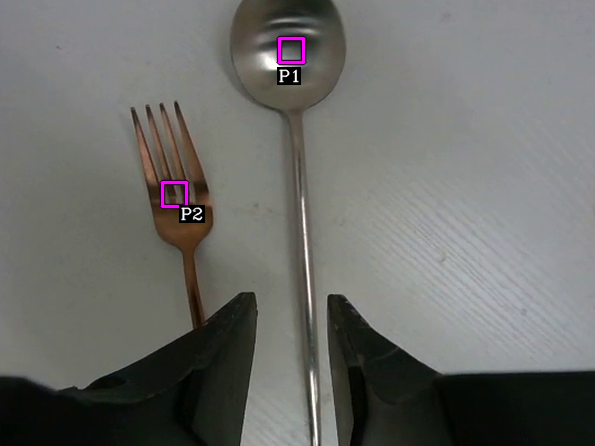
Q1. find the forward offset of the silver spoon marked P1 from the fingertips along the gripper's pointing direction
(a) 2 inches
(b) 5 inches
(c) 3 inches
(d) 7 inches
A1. c

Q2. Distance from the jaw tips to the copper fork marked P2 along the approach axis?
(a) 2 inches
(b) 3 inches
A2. a

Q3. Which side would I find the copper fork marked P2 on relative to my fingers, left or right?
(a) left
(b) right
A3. a

